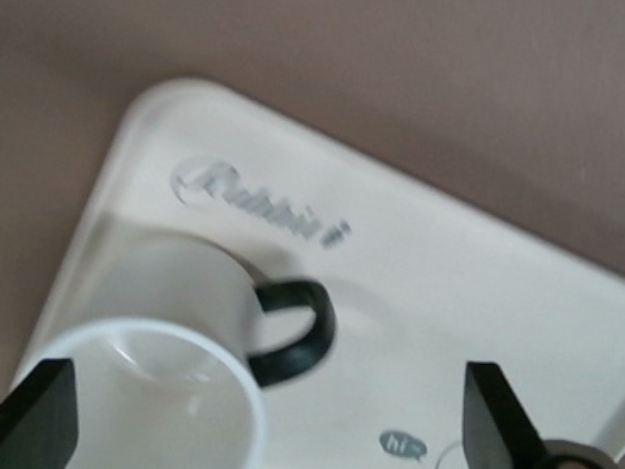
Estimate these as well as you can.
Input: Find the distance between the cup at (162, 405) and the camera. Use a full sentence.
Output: The distance between the camera and the cup at (162, 405) comes out to 0.32 metres.
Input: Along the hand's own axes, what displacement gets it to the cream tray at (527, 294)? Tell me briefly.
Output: You'd move 0.12 metres right, 0.03 metres down and 0.17 metres forward.
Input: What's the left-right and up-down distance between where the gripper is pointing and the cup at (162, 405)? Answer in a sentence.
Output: The horizontal and vertical correction to target the cup at (162, 405) is 0.06 metres left and 0.08 metres down.
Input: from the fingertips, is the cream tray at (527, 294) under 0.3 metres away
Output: yes
